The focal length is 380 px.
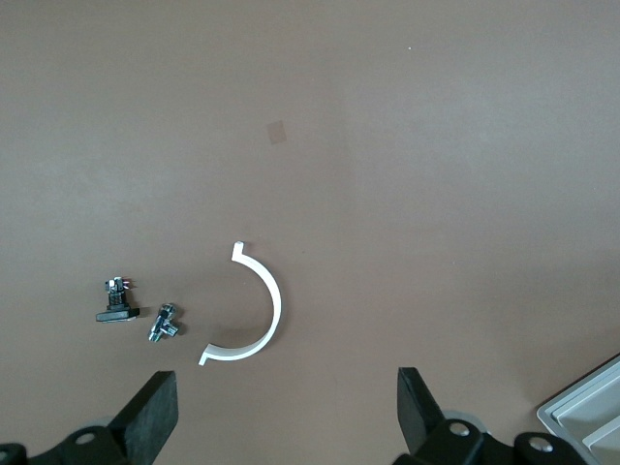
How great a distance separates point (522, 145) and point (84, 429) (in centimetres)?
57.1

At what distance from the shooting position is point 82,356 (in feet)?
1.92

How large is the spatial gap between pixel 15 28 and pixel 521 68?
2.323 feet

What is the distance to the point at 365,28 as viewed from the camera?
50.8 centimetres

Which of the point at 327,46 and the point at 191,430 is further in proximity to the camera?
the point at 191,430

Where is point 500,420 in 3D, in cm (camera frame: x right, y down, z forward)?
(28.4, 27.9, 56.4)

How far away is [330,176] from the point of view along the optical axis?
21.02 inches

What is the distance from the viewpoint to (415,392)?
0.13m

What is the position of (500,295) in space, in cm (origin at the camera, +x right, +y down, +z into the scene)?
(27.1, 8.6, 54.1)

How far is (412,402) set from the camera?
0.411ft

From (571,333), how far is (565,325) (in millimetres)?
16

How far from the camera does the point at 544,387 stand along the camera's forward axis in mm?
554

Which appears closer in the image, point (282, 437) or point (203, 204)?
point (203, 204)

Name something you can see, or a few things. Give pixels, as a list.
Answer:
- ring (277,303)

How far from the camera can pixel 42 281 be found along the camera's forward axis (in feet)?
1.89

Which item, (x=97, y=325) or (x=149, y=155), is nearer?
(x=149, y=155)

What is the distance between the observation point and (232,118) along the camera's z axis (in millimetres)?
531

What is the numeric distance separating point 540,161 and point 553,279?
0.557 feet
